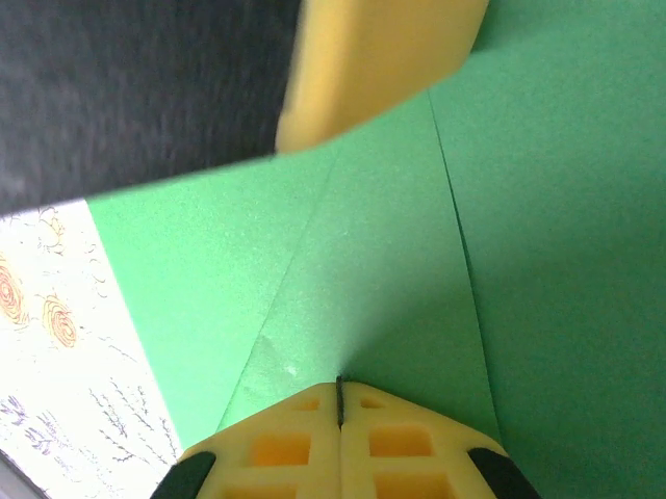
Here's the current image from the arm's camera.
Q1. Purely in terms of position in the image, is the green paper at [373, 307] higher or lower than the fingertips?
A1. The green paper at [373, 307] is higher in the image.

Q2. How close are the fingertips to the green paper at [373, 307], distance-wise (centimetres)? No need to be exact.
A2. Around 3 centimeters, I'd say.

